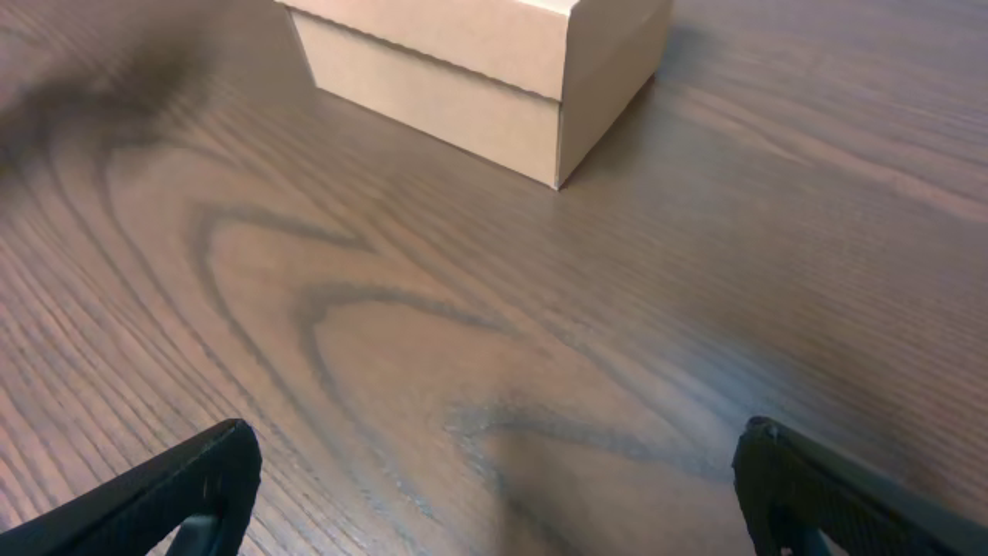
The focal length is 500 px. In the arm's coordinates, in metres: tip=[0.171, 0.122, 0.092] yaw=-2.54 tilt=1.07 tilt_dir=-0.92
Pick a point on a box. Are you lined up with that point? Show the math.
Box: at (480, 62)
Going straight down, the gripper lands at: (511, 546)
Error right in the image ≈ -0.009 m
Error up in the image ≈ 0.189 m
Image right, in the arm's axes = (cos(yaw), sin(yaw)) = (cos(-2.54), sin(-2.54)) = (-0.824, -0.566)
Image up, in the arm's axes = (-sin(yaw), cos(yaw)) = (0.566, -0.824)
Move = error right × image right + error up × image up = -0.009 × (-0.824, -0.566) + 0.189 × (0.566, -0.824) = (0.114, -0.151) m
New position = tip + move = (0.171, 0.122) + (0.114, -0.151) = (0.285, -0.029) m
Distance to move = √(0.114² + (-0.151)²) = 0.189 m
Lined up (within 0.02 m)? 0.189 ≥ 0.02, so no
